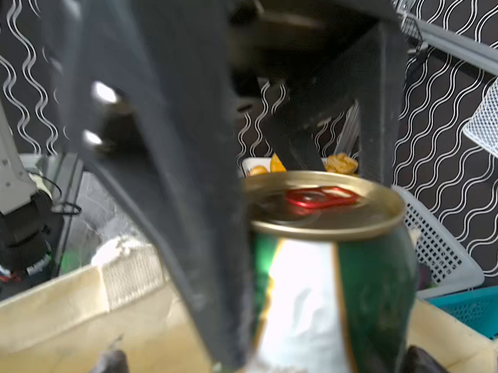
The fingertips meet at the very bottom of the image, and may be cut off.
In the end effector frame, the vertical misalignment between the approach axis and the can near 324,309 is 1.5 inches up.
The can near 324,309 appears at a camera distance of 2.6 inches.
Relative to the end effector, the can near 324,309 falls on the right.
